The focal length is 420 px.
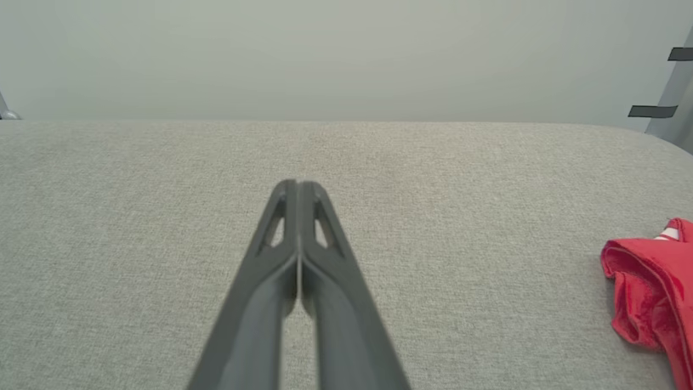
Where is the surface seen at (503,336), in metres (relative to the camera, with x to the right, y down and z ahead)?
(0.093, 0.084, 0.275)

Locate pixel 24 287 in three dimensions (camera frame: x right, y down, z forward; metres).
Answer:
(-0.232, 0.069, 0.276)

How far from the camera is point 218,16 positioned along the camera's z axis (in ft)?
2.025

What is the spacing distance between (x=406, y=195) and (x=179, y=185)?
20.6 cm

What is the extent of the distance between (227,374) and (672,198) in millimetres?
454

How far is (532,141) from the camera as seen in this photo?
472 millimetres

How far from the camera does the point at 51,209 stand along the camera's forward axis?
0.339 m

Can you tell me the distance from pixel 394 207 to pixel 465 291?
0.295 feet

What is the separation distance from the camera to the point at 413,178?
0.397 metres

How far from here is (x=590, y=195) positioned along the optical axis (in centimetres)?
39.2

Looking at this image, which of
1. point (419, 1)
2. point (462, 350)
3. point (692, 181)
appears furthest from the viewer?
point (419, 1)

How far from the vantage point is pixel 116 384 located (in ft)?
0.769

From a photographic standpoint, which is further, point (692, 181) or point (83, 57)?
point (83, 57)

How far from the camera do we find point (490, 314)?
286mm

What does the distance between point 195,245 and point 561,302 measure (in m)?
0.256

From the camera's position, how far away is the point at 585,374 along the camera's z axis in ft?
0.855

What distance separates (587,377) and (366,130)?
0.306 m

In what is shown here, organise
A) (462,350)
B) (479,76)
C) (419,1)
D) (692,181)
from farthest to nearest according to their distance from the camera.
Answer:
(479,76), (419,1), (692,181), (462,350)

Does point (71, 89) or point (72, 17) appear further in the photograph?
point (71, 89)

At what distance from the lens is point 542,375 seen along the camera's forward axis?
0.258 meters

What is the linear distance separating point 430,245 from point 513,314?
70 mm

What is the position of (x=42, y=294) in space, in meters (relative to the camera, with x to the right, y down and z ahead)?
(-0.214, 0.072, 0.273)
